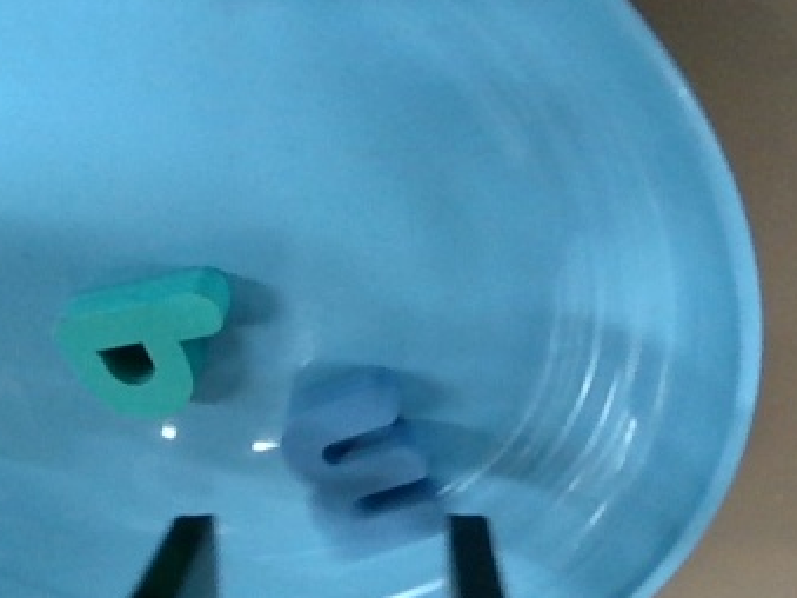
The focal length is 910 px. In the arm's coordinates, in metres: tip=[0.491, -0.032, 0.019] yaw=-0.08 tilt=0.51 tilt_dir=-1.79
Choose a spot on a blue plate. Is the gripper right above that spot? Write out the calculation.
Blue plate: pixel (614, 116)
Spot straight below the gripper: (338, 493)
Offset right in the image ~ 0.042 m
Offset up in the image ~ 0.084 m
Image right, in the arm's axes = (cos(yaw), sin(yaw)) = (cos(-0.08), sin(-0.08)) = (0.997, -0.080)
Image up, in the arm's axes = (-sin(yaw), cos(yaw)) = (0.080, 0.997)
Move = offset right * image right + offset up * image up = 0.042 * (0.997, -0.080) + 0.084 * (0.080, 0.997) = (0.049, 0.080) m
Goal = tip + move = (0.491, -0.032) + (0.049, 0.080) = (0.540, 0.048) m
Length of the move = sqrt(0.049**2 + 0.080**2) = 0.094 m
Lined up (within 0.02 m)? 0.094 >= 0.02, so no
